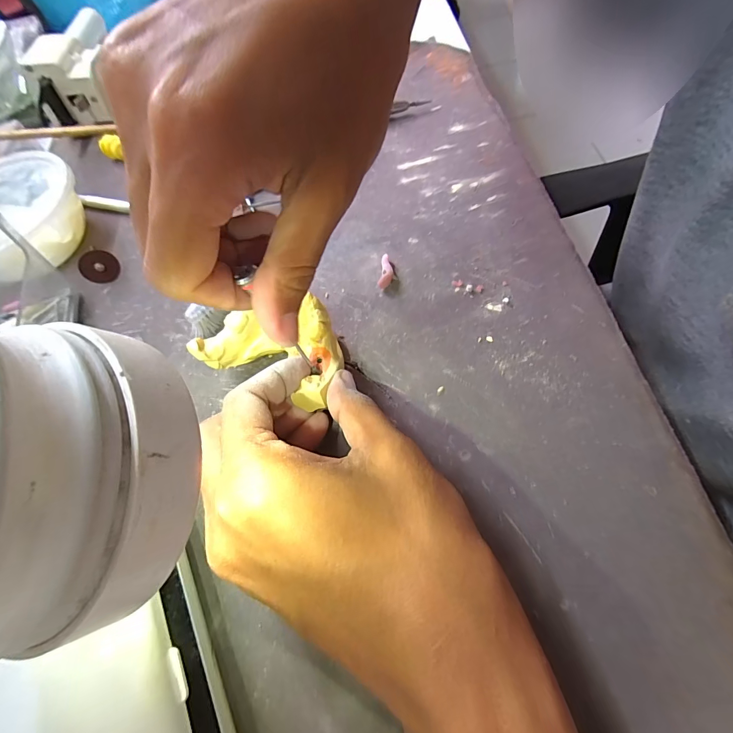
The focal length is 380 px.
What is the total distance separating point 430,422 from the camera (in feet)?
0.61

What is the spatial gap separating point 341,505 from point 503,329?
0.14 meters

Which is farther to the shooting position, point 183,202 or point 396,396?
point 396,396

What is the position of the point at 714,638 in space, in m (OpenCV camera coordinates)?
(0.124, 0.097, 0.134)

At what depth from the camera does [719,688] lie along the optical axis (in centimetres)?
12.8

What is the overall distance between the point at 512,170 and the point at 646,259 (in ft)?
0.46

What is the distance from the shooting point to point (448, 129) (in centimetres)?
28.5

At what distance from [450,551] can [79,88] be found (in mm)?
451

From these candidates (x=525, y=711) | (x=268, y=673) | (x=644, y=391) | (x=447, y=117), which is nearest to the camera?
(x=525, y=711)

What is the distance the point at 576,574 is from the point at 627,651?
0.088ft

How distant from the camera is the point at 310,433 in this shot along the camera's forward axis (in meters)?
0.18

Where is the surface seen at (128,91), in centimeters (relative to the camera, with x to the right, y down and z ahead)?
(-6.1, -7.1, 9.7)

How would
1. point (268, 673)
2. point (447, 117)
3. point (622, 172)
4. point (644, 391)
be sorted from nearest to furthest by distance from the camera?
1. point (268, 673)
2. point (644, 391)
3. point (447, 117)
4. point (622, 172)

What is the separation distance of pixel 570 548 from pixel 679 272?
0.22 meters

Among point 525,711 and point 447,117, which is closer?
point 525,711

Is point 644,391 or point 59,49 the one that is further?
point 59,49

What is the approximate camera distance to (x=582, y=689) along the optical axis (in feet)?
0.44

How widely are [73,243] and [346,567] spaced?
0.30 m

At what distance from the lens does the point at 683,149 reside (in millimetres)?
241

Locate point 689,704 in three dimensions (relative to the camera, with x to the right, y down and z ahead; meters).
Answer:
(0.110, 0.115, 0.128)

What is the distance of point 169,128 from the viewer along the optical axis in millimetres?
90

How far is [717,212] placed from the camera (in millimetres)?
226

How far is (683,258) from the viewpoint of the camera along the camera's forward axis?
254 millimetres
